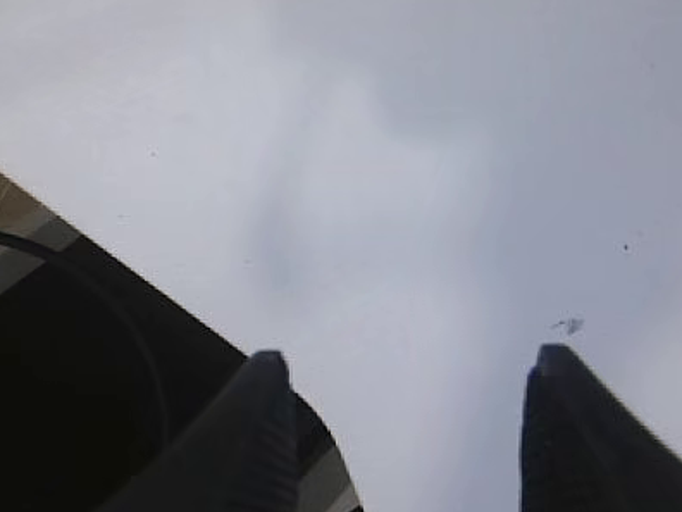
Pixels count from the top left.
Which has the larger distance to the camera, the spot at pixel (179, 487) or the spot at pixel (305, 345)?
the spot at pixel (305, 345)
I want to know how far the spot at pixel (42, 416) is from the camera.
537 millimeters
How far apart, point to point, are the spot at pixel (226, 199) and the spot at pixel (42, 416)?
312 millimeters
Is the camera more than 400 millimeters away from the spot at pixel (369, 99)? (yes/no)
no
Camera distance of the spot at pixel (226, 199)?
283 millimeters
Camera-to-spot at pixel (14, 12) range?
292 millimeters
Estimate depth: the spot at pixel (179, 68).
281 millimeters
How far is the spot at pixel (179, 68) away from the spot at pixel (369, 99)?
64 millimeters
